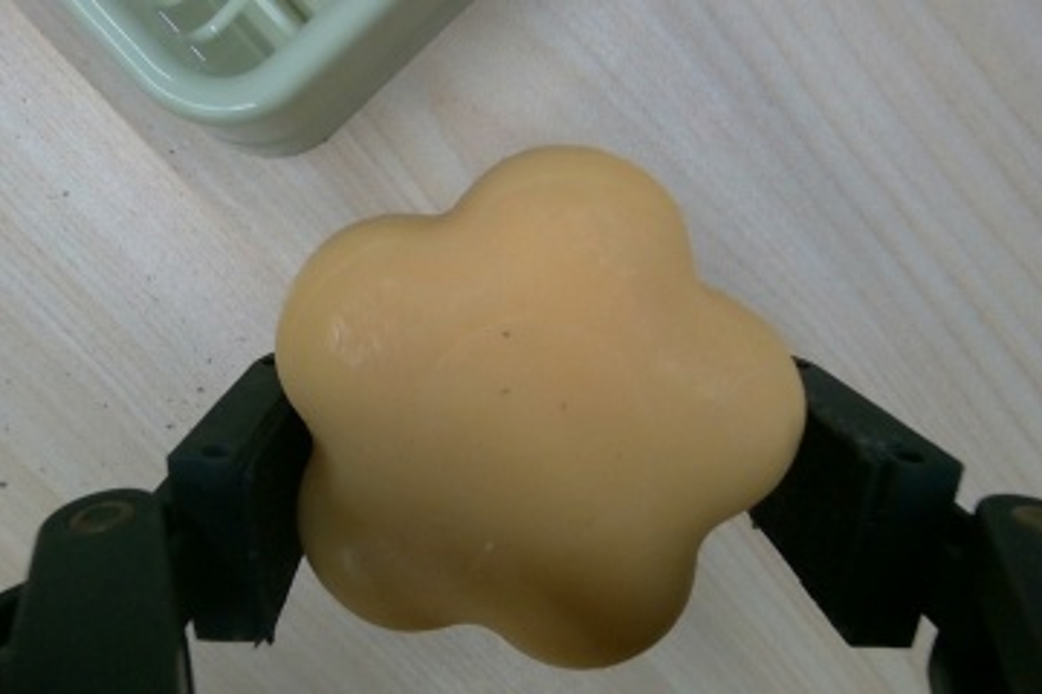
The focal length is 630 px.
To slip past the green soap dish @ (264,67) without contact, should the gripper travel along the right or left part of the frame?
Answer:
right
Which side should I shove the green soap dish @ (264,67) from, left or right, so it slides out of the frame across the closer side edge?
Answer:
right
